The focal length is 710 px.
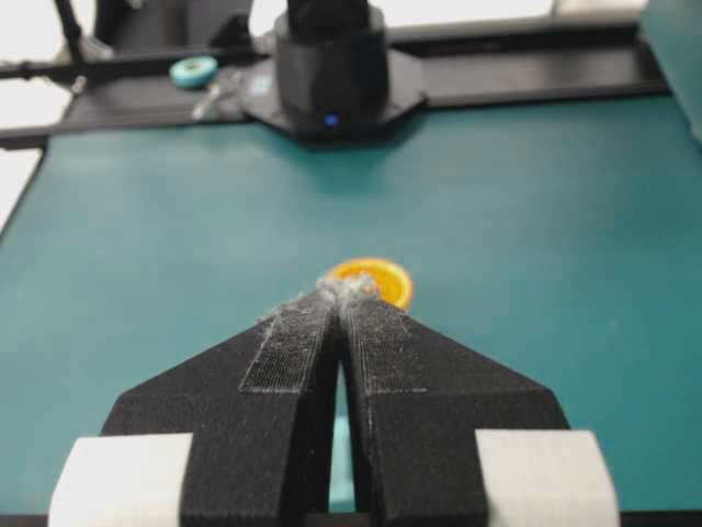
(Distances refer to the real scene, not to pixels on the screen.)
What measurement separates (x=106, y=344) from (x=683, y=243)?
438mm

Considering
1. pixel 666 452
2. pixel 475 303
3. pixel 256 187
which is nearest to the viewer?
pixel 666 452

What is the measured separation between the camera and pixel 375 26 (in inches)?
25.86

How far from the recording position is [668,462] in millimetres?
406

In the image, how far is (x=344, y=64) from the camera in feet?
2.15

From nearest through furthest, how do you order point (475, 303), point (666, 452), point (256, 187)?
point (666, 452), point (475, 303), point (256, 187)

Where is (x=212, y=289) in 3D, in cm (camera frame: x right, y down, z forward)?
(-10.5, 1.2, 55.6)

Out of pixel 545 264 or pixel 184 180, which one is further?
pixel 184 180

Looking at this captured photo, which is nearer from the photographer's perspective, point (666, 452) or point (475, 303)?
point (666, 452)

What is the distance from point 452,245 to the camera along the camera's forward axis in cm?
56.6

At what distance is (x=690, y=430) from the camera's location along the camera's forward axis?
42.0 cm

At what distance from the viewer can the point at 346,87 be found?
26.34 inches

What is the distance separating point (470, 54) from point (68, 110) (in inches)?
17.74

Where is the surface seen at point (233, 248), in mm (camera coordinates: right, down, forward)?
(-94, -21, 591)

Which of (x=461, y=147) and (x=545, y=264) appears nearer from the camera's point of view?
(x=545, y=264)

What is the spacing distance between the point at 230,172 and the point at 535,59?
13.90 inches

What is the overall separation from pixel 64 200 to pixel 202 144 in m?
0.14

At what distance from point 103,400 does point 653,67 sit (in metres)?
0.62

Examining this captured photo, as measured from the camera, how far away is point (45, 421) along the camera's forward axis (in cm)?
46.9

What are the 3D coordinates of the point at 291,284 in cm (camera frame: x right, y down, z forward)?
(-4.3, 0.9, 55.1)

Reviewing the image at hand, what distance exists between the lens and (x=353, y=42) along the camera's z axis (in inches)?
25.30

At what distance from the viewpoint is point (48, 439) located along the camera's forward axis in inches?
18.01

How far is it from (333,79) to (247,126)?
11.7 centimetres
